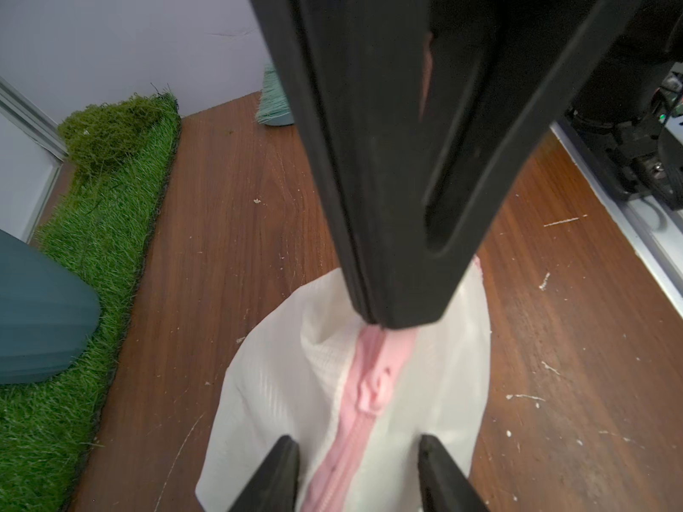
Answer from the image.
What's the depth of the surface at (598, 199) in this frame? about 26.7cm
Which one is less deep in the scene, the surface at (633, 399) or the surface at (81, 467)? the surface at (633, 399)
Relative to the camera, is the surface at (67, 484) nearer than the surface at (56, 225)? yes
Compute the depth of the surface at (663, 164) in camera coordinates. about 25.2cm
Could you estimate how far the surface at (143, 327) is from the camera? about 32.0cm
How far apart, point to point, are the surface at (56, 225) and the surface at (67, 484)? about 31.3cm
